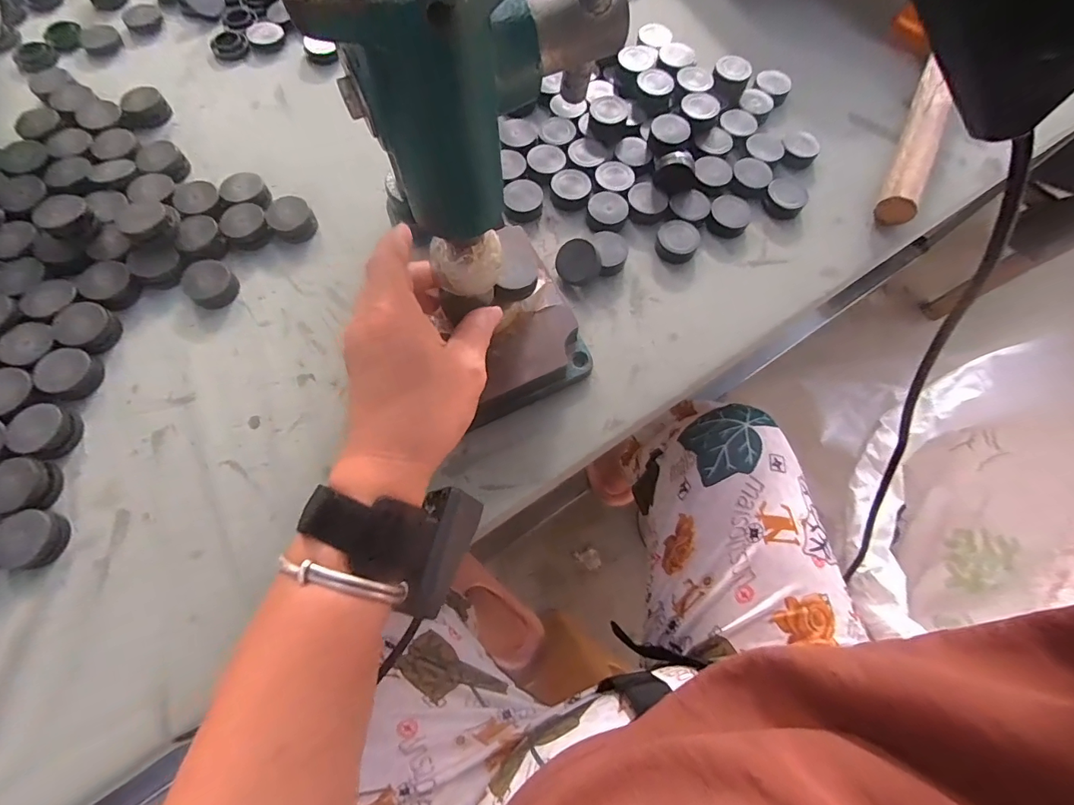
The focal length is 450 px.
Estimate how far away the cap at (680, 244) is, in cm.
36.2
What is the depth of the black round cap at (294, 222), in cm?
35.5
